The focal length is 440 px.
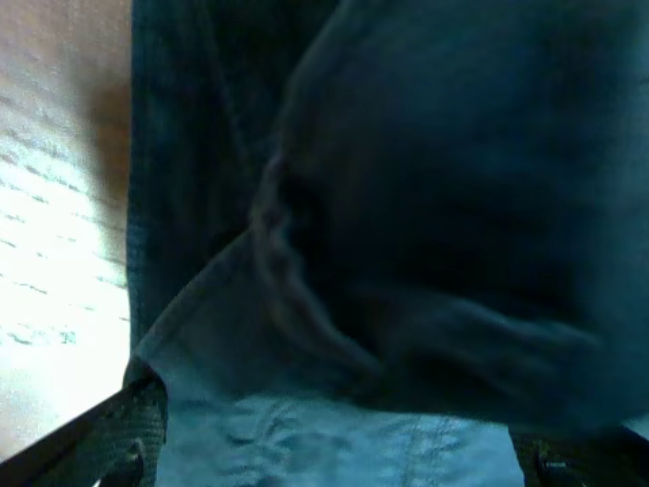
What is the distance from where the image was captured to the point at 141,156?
12.0cm

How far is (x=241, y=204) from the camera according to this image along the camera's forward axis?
0.421 feet

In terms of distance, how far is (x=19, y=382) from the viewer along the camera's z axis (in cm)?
13.1

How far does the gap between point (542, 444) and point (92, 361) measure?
125 mm

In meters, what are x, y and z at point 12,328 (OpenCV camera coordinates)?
(-0.088, 0.024, 0.126)

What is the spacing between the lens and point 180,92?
0.382ft

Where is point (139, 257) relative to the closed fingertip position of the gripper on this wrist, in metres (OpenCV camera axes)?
(-0.055, -0.030, 0.033)

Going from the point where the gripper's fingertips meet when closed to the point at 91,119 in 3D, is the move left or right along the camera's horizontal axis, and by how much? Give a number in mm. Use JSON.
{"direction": "left", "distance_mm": 62}

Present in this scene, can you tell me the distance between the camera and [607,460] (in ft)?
0.200

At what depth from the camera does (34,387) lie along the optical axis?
5.25 inches

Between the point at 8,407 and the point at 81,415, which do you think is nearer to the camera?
the point at 81,415

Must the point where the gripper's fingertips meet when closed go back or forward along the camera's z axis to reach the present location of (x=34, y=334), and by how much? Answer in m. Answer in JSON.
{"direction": "forward", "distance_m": 0.033}

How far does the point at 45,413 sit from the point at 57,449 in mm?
89

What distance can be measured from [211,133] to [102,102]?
0.091 ft

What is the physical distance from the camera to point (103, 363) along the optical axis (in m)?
0.137

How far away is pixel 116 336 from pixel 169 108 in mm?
70

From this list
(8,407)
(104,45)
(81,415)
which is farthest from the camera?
(8,407)

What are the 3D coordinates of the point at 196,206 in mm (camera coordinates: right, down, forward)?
(-37, -11, 127)

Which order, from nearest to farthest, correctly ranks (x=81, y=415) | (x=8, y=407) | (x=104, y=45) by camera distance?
(x=81, y=415)
(x=104, y=45)
(x=8, y=407)

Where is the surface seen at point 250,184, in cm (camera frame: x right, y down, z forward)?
(-2.1, -1.7, 12.8)

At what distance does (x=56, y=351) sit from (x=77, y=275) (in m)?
0.025

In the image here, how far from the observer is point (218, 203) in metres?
0.128

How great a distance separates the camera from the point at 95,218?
12.3 centimetres

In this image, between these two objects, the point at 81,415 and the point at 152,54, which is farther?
the point at 152,54

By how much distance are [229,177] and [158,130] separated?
0.022m

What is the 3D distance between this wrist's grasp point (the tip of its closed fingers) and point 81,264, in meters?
0.082
